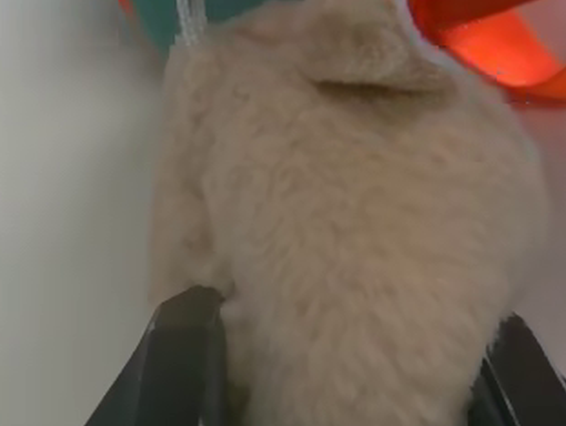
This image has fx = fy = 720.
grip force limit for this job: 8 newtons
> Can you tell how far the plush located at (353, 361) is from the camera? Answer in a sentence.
The distance between the camera and the plush located at (353, 361) comes out to 70 mm.
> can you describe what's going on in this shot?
a fuzzy beige item fills most of the view, with dark gripper fingers on either side of it near the bottom. behind it at the top there's a bit of teal and a shiny orange-red item, and the picture is quite blurry.
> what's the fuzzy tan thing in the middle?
it looks like a soft plush toy, though it's too close and blurry to tell what kind.
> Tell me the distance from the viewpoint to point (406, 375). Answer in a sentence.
The range from the camera to point (406, 375) is 69 mm.
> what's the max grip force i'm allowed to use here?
8 newtons
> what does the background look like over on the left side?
it's a plain, smooth, pale grey surface.
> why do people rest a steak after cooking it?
resting lets the juices settle so less runs out when you cut it.
